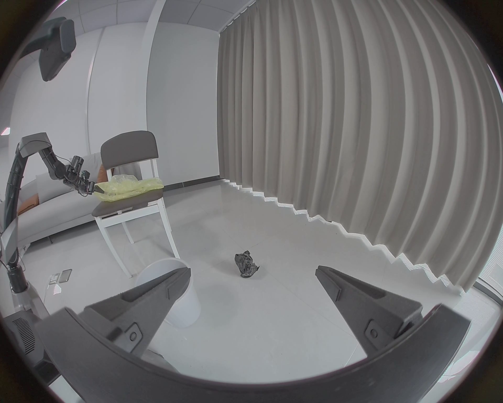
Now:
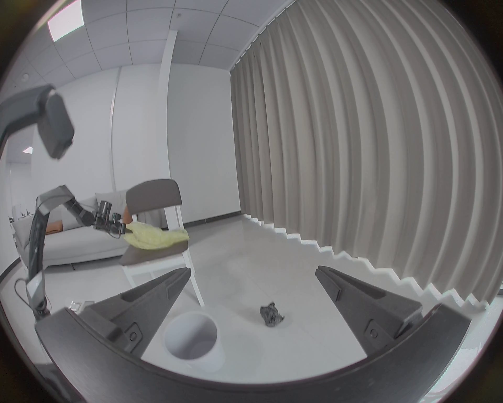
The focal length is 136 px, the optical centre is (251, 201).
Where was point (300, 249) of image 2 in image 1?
[276, 211]
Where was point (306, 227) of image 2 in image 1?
[283, 190]
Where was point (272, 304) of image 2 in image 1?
[247, 252]
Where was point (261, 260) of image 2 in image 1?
[237, 219]
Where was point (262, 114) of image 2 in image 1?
[249, 76]
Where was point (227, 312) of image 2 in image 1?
[202, 265]
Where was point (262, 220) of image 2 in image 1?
[240, 184]
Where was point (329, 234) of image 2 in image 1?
[305, 198]
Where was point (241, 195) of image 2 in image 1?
[220, 159]
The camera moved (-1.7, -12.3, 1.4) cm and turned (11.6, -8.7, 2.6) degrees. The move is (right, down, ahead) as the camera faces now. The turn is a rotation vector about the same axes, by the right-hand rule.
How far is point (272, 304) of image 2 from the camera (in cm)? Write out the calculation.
Same point in image 1: (247, 252)
Lens distortion: too large to triangulate
Depth by eye ≈ 55.3 cm
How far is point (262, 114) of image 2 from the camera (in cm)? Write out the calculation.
Same point in image 1: (249, 76)
Lens distortion: too large to triangulate
Depth by eye ≈ 159.2 cm
